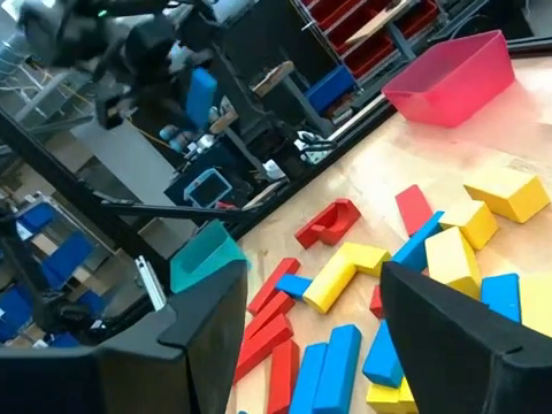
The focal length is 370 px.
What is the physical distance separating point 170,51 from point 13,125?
1.267 ft

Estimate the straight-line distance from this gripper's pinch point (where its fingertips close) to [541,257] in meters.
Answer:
0.240

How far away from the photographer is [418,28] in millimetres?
4120

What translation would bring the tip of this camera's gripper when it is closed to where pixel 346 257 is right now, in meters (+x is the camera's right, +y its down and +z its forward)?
(0.067, 0.037, 0.308)

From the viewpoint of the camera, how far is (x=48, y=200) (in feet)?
13.473

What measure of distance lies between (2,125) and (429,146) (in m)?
0.733

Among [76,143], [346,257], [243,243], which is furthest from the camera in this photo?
[76,143]

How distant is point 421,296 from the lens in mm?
81

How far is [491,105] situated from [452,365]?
51.3 centimetres

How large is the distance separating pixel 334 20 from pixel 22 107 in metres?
3.628

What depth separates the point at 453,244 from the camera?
29.1 centimetres

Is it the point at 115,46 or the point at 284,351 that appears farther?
the point at 115,46

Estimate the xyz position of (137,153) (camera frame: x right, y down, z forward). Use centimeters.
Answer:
(-183.6, -70.8, 494.9)

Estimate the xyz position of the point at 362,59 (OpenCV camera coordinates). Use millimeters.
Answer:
(985, -1672, 4170)

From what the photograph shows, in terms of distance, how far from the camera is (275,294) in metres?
0.484

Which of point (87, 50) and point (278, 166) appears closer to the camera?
point (87, 50)

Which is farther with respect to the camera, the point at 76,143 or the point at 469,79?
the point at 76,143

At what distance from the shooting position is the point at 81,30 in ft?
1.473

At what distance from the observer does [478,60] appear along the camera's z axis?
1.556 ft

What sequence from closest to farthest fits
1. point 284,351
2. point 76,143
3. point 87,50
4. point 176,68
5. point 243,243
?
point 284,351 < point 87,50 < point 176,68 < point 243,243 < point 76,143

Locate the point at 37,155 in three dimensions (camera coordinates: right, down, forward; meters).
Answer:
(-0.447, -0.096, 0.699)

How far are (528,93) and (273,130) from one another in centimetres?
40.9

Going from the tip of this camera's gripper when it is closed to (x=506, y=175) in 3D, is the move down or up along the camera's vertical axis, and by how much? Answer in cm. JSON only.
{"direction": "up", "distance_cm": 4.7}

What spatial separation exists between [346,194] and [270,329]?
0.263 meters

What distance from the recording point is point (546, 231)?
0.278 metres

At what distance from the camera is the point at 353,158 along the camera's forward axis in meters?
0.694

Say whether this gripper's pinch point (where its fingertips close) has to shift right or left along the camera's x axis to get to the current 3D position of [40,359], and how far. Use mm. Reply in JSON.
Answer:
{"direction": "left", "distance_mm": 34}
